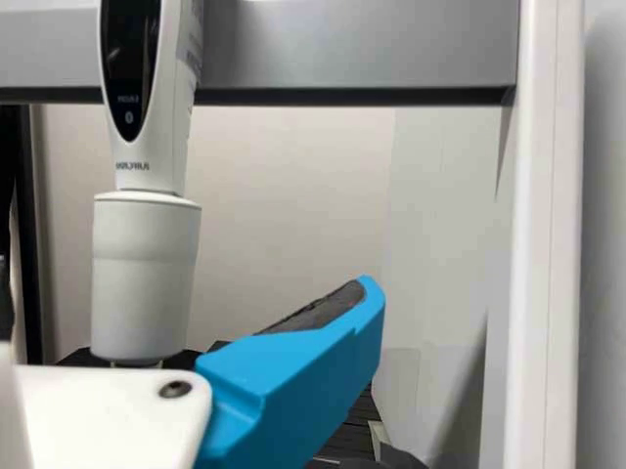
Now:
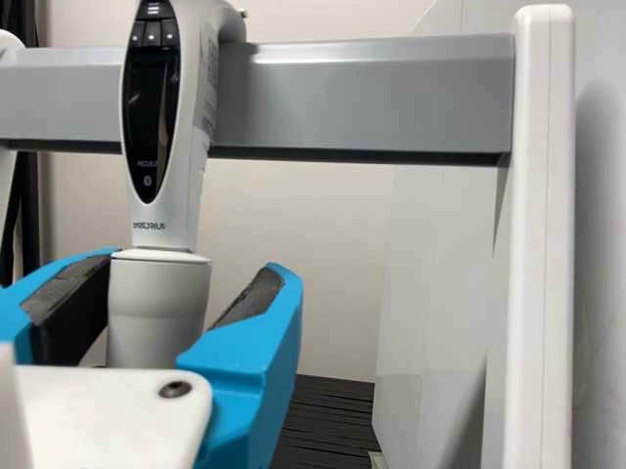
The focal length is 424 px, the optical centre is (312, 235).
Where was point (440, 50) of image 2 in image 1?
out of view
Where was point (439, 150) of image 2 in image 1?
[441, 85]
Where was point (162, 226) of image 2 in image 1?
[146, 166]
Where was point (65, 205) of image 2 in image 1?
[57, 185]
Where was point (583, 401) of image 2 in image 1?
[589, 347]
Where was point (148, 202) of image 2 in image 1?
[130, 141]
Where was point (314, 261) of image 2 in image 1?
[311, 238]
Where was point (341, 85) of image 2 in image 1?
[336, 18]
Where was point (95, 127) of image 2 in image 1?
[75, 72]
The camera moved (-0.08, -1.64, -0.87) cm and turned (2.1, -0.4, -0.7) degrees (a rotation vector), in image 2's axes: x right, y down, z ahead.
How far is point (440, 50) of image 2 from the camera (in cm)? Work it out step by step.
Same point in image 1: out of view, so can't triangulate
Depth ≈ 18.1 cm
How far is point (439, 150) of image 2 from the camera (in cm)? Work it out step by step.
Same point in image 1: (441, 85)
Lens distortion: small
Without the rotation = (441, 85) rotated by (-2.1, 0.4, 0.7) degrees = (444, 104)
Parallax in y = 104 - 150 = -46 px
Pixels from centre = 104 - 235 = -131 px
Depth = (focal length * move down - pixels from centre * move ahead) / parallax = (424 * (-1.64) - (-131) * (-0.87)) / (-46) = (-695.36 - 113.97) / (-46) = -809.33 / (-46) = 17.6 cm
